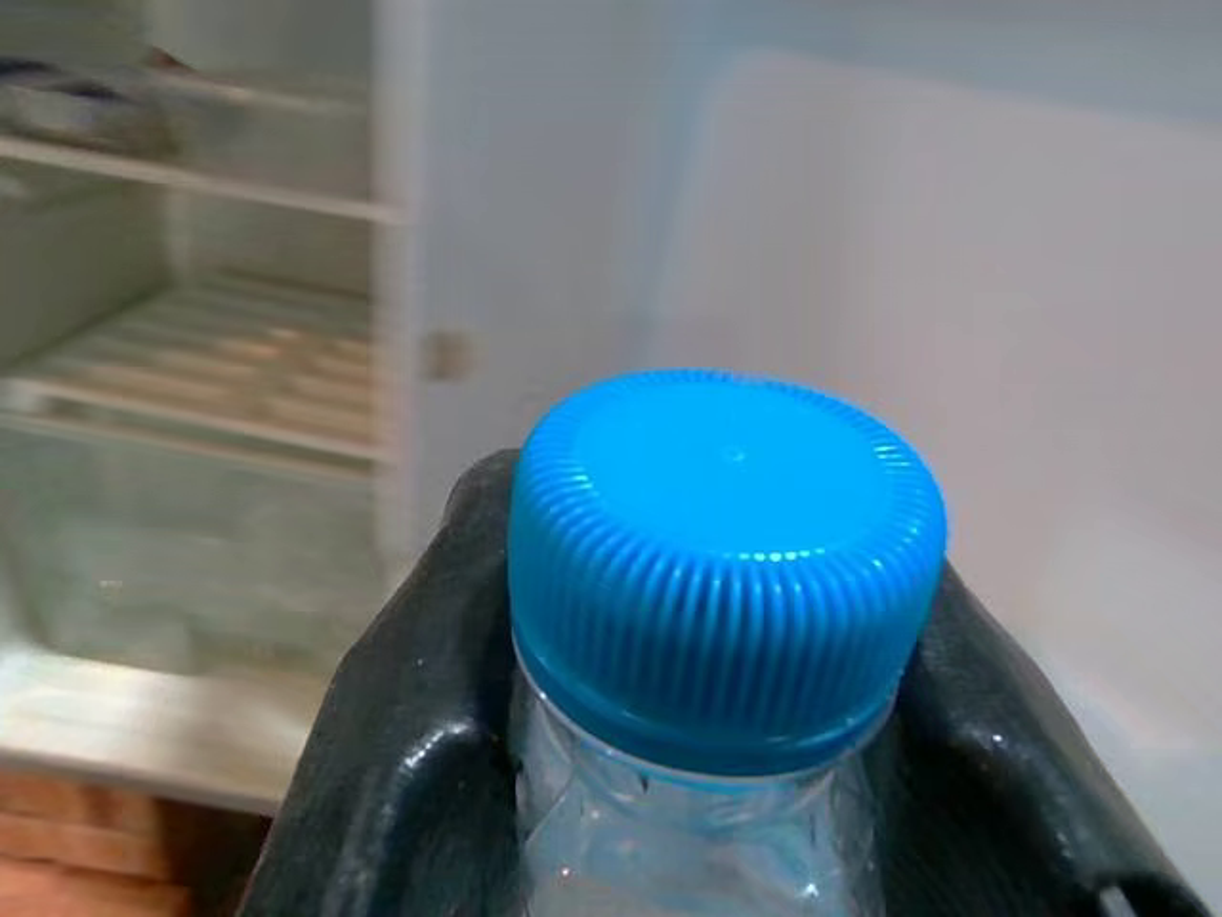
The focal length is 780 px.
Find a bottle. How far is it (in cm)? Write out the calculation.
Pixel: (728, 539)
Endpoints: (514, 643), (913, 643)
Apparent size = 913 - 514 = 399 px
Physical size ~ 3.1 cm
Distance = focal length * physical size / apparent size = 780 * 3.1 / 399 = 6.1 cm
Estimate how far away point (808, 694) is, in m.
0.055
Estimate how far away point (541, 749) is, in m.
0.063
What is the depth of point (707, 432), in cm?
6.5
